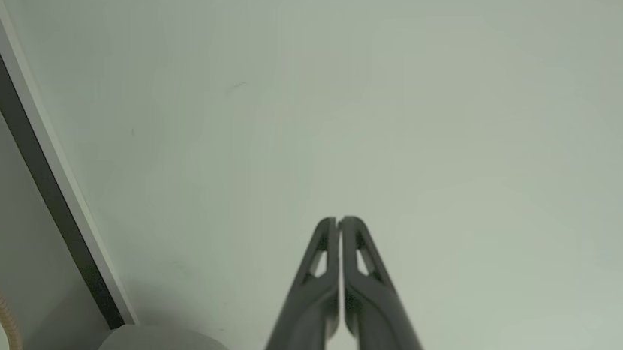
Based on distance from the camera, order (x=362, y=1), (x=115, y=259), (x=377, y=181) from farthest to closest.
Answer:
(x=115, y=259) → (x=377, y=181) → (x=362, y=1)

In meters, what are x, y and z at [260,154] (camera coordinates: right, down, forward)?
(-0.080, -0.032, 0.603)

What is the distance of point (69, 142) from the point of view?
613 millimetres

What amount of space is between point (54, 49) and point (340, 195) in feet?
1.56

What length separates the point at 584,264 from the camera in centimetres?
66.6

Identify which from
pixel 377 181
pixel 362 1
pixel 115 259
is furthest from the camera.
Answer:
pixel 115 259

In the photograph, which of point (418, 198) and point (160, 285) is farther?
point (160, 285)

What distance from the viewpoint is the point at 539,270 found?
683 mm

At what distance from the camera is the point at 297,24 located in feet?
1.65

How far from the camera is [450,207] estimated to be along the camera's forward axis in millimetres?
632

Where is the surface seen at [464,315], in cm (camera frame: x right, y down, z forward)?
(33.5, 30.7, 76.1)

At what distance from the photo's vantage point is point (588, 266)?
66.9 centimetres

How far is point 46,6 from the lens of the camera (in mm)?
511

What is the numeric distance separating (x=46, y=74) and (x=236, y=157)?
0.30 metres

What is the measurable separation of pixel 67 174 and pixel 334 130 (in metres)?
0.46

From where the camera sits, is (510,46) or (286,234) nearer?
(510,46)

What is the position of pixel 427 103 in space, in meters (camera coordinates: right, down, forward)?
(0.173, -0.107, 0.545)

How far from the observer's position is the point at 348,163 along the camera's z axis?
0.60 m

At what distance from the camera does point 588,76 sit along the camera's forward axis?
0.51 metres

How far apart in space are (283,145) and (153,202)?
0.26 meters

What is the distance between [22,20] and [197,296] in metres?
0.56

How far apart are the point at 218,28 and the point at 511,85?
42.0 cm

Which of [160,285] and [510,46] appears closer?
[510,46]
